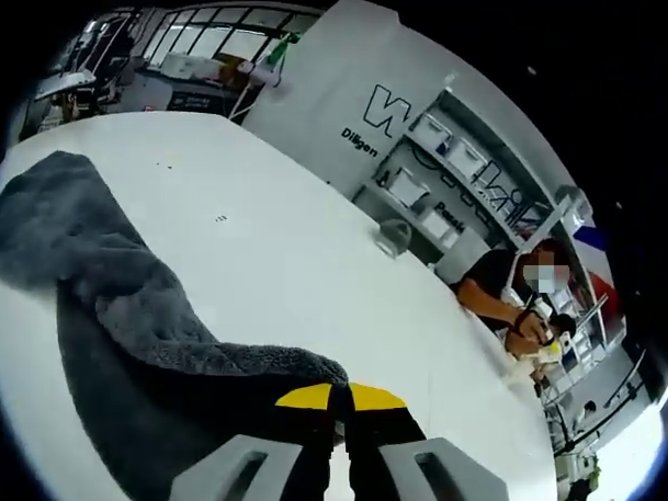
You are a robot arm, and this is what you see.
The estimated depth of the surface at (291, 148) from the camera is 2.42 meters.
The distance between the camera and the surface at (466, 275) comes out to 0.96 meters.
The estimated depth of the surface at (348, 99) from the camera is 2.11 meters.
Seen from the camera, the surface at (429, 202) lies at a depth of 2.31 meters.
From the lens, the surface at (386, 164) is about 2.29 meters away.
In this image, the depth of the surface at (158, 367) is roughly 0.12 meters.
